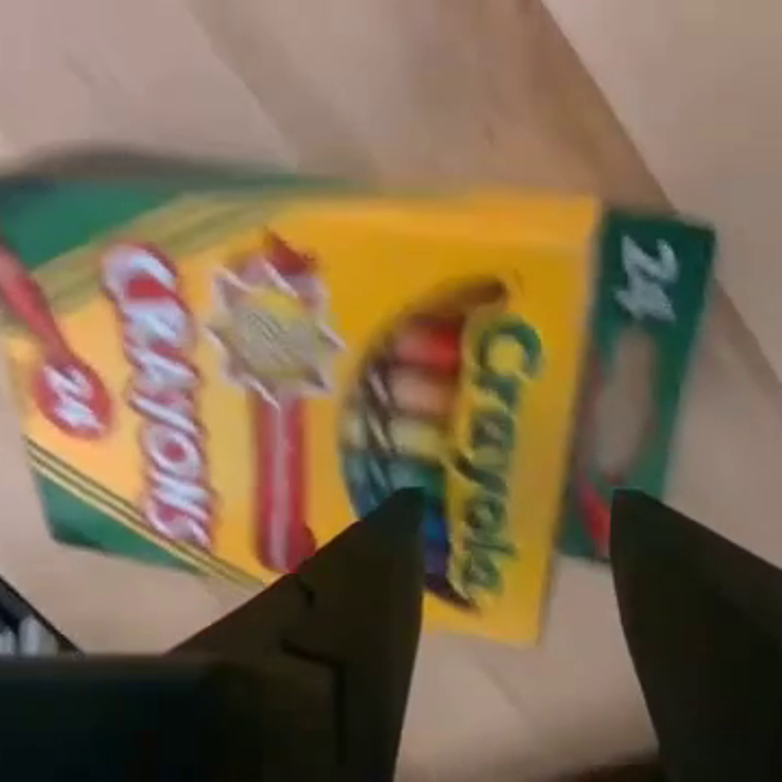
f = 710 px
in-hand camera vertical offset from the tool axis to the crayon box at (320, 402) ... up 0.016 m
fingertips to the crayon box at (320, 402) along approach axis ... 0.006 m
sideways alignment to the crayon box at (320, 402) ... left 0.033 m
